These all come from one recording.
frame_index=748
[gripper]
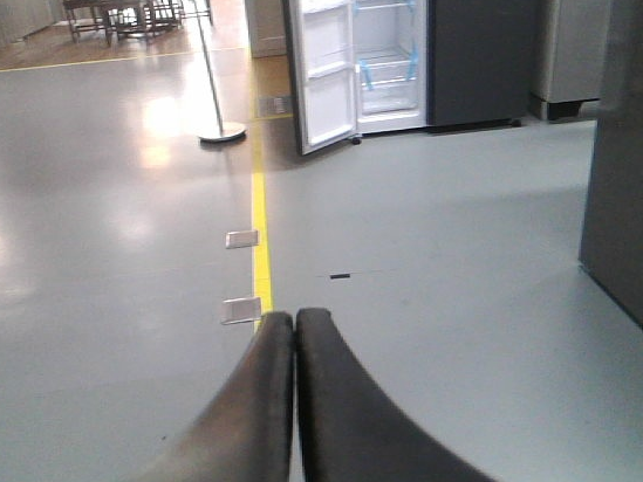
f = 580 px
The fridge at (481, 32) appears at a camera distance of 2.7 metres.
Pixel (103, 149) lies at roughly 3.1 metres from the camera.
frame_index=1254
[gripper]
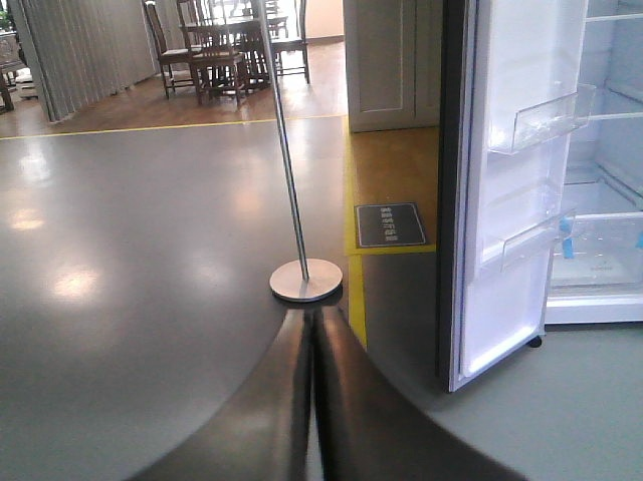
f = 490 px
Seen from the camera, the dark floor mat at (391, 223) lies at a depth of 2.2 metres.
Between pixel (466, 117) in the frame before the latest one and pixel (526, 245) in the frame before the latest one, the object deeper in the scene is pixel (466, 117) in the frame before the latest one.
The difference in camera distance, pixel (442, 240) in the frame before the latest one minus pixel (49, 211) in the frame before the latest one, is -0.5 metres.
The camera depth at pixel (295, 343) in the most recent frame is 0.1 metres.
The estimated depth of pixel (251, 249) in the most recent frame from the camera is 2.1 metres.
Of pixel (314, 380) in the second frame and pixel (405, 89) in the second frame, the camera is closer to pixel (314, 380) in the second frame.
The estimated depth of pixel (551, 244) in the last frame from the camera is 1.3 metres.
